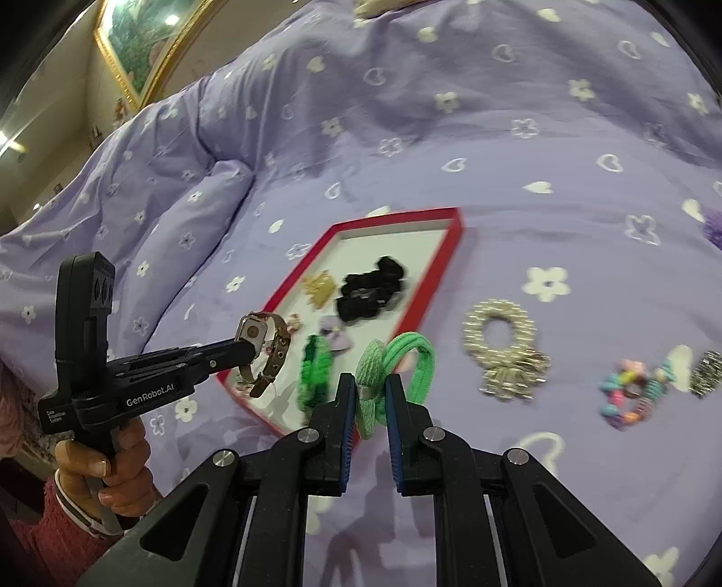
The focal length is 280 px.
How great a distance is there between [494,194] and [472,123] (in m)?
0.179

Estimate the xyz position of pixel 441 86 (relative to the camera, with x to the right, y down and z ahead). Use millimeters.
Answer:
(131, -388, 352)

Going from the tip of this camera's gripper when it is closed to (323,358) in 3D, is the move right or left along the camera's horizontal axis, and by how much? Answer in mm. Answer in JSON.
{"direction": "left", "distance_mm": 40}

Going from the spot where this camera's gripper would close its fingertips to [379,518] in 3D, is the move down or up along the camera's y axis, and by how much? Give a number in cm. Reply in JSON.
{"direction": "down", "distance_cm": 8.9}

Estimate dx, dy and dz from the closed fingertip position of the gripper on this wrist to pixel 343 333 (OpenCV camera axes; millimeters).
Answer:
(-24, -13, 144)

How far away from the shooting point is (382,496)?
149 mm

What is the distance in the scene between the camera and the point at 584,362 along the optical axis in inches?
5.93

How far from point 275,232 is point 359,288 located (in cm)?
31.5

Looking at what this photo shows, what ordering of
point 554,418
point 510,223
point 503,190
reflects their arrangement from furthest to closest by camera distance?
point 503,190, point 510,223, point 554,418

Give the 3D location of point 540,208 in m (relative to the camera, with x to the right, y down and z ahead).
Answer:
(0.195, -0.114, 0.252)

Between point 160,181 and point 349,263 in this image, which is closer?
point 349,263

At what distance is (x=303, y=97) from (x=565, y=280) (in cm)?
58.5

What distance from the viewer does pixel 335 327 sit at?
0.913 ft

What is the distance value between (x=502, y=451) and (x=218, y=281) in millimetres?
568

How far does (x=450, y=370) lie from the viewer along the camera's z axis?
0.660 feet

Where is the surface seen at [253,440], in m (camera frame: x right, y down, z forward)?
(-0.105, 0.122, 0.224)

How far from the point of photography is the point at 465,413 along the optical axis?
173 millimetres

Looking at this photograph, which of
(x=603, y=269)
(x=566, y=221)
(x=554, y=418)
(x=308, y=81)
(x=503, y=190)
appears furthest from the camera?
(x=308, y=81)

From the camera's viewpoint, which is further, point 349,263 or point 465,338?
point 349,263

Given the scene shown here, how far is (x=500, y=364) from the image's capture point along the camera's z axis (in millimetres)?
180

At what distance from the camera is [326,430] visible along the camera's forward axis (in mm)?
83

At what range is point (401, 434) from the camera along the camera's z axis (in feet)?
0.256

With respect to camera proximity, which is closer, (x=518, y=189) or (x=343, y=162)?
(x=518, y=189)

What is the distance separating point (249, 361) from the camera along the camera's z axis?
0.195 meters

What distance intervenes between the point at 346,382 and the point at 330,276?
0.793 ft

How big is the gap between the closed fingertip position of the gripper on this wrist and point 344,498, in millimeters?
90

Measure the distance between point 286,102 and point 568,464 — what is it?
73.1 centimetres
